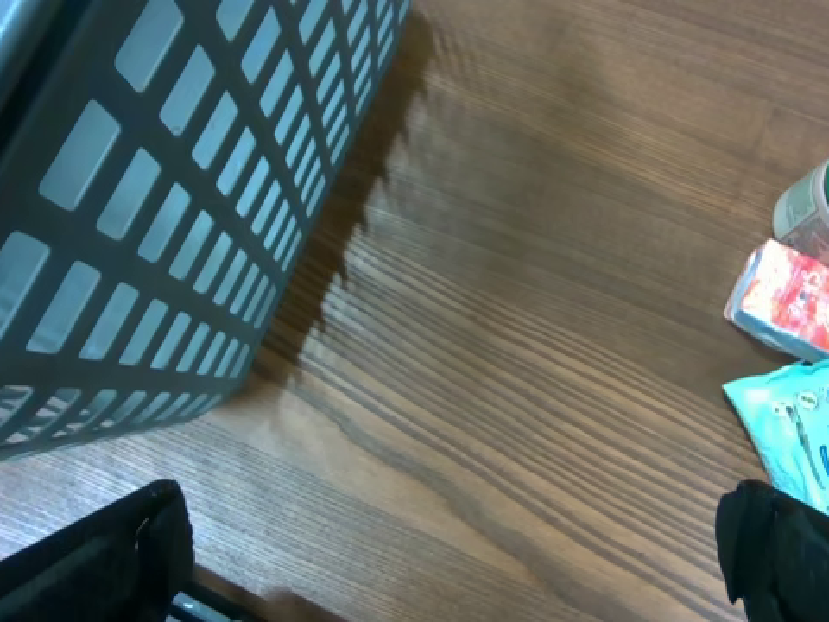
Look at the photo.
Distance and direction, both horizontal and vertical, from the gripper's aim to the basket at (x=170, y=227)?
In the plane normal to the approach direction, the tool must move to align with the basket at (x=170, y=227) by 98 millimeters left and 15 millimeters up.
How far ahead of the fingertips is the basket at (x=170, y=227), measured along the gripper's pointing direction?
Depth-wise, along the approach, the basket at (x=170, y=227) lies in front of the fingers by 111 millimeters.
